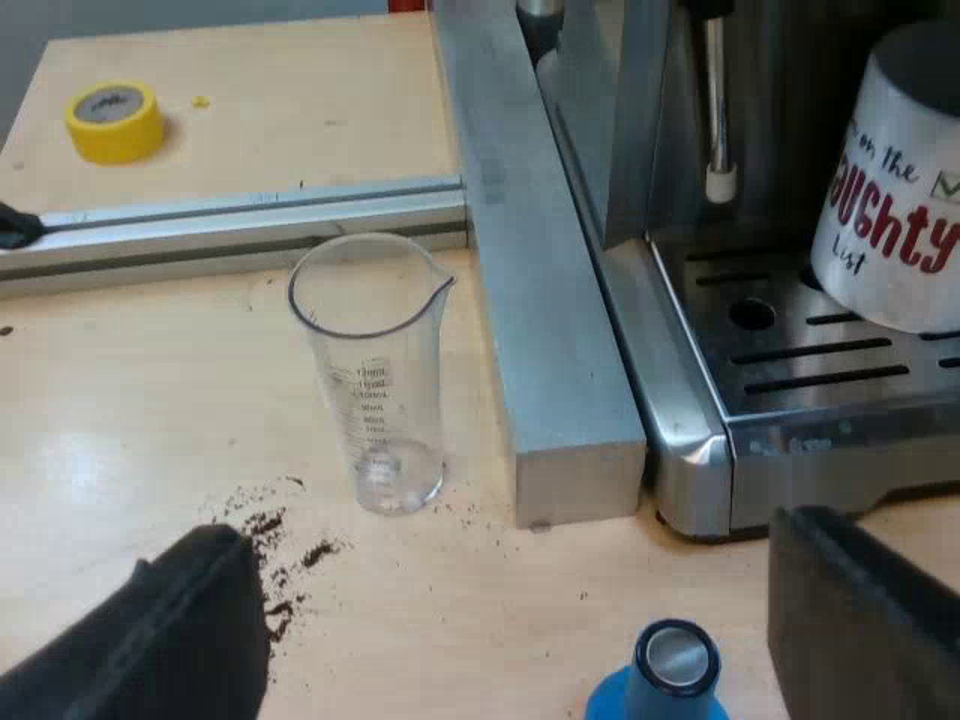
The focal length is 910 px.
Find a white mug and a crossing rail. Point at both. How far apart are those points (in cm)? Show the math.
White mug: at (900, 197), depth ≈ 33.3 cm
Crossing rail: at (224, 224), depth ≈ 47.6 cm
Difference in the image plane ≈ 28.8 cm
Depth difference = 47.6 − 33.3 = 14.3 cm
Total distance = √(difference in the image plane² + depth difference²) = √(28.8² + 14.3²) = 32.2 cm
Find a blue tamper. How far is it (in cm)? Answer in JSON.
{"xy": [672, 672], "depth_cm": 24.6}
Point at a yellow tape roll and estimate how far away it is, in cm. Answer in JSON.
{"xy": [114, 120], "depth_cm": 54.7}
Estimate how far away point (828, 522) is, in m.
0.109
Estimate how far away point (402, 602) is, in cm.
35.6
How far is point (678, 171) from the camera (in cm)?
39.6
